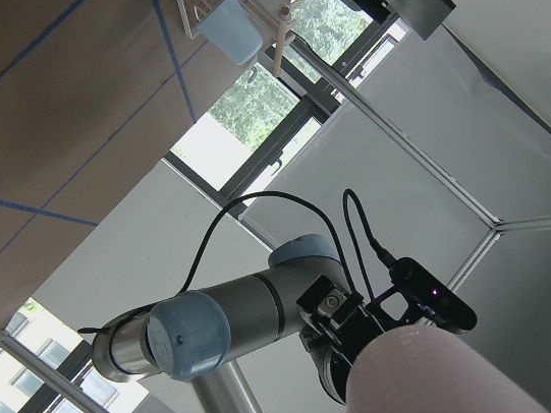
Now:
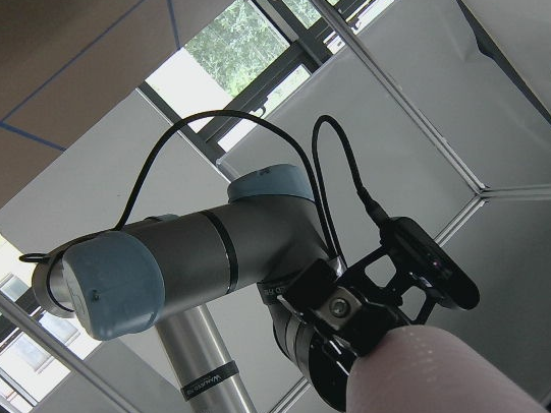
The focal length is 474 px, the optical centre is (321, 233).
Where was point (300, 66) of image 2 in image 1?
[311, 118]
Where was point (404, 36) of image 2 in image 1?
[408, 79]
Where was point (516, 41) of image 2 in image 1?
[518, 72]
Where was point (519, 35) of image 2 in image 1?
[521, 66]
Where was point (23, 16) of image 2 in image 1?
[57, 120]
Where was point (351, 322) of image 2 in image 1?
moved
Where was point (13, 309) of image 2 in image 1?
[54, 377]
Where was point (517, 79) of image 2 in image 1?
[525, 108]
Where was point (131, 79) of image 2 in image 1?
[154, 155]
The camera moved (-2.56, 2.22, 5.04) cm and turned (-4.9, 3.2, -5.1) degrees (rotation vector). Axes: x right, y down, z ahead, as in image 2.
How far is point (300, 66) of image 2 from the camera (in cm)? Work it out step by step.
In image 1: (311, 118)
Lens distortion: small
Corrected for the turn = (311, 118) rotated by (4.9, -3.2, 5.1) degrees = (296, 72)
Shift in y = 72 - 66 = 6 px, too small to triangulate
Estimated depth ≈ 278.7 cm
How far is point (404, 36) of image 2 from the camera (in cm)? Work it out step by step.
In image 1: (408, 79)
Lens distortion: small
Corrected for the turn = (408, 79) rotated by (4.9, -3.2, 5.1) degrees = (399, 42)
Shift in y = 42 - 36 = 6 px, too small to triangulate
Estimated depth ≈ 281.8 cm
